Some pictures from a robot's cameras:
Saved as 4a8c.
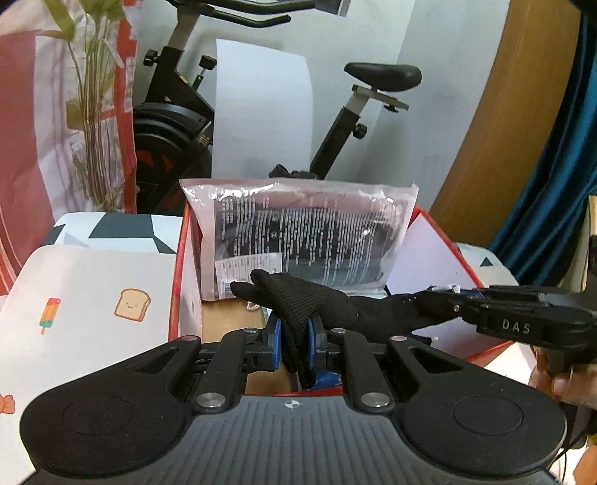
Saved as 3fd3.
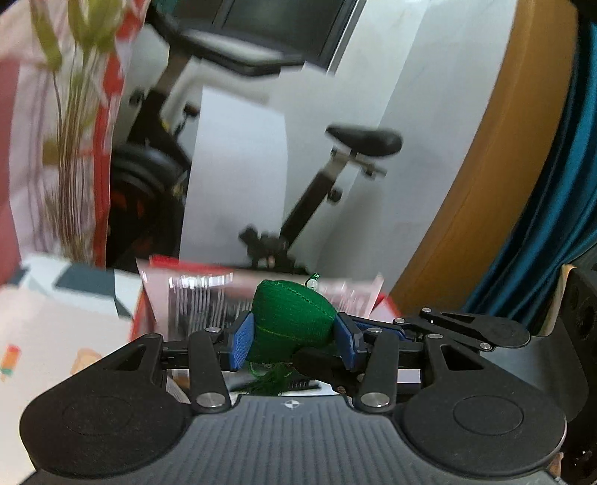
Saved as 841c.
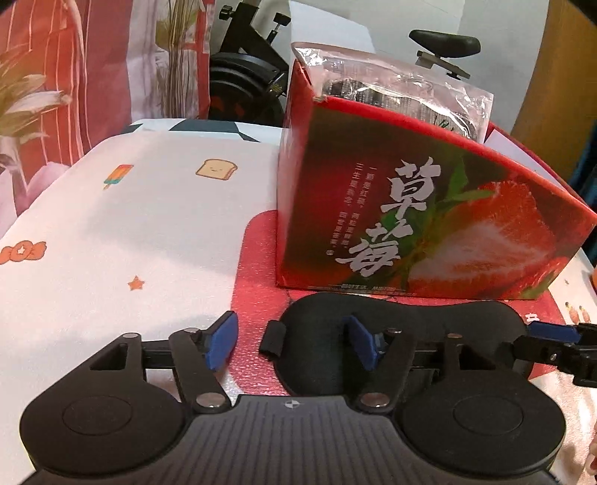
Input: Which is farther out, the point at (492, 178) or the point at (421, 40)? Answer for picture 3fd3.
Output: the point at (421, 40)
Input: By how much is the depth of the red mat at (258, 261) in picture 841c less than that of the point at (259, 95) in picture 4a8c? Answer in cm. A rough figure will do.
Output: 49 centimetres
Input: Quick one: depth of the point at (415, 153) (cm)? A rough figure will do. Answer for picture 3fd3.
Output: 76 centimetres
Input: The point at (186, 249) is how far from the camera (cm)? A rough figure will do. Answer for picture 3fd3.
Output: 75 centimetres
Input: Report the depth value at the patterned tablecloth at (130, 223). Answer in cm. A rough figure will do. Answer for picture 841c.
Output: 20 centimetres
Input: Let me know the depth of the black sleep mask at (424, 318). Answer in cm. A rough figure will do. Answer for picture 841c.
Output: 16 centimetres
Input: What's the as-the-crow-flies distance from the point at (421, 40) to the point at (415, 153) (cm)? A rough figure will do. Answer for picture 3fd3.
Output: 52 centimetres
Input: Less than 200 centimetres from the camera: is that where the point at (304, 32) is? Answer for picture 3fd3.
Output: yes
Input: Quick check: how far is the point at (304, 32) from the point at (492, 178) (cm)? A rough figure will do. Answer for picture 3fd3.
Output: 86 centimetres
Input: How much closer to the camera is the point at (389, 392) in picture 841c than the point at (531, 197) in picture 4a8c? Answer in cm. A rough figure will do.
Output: 58 centimetres
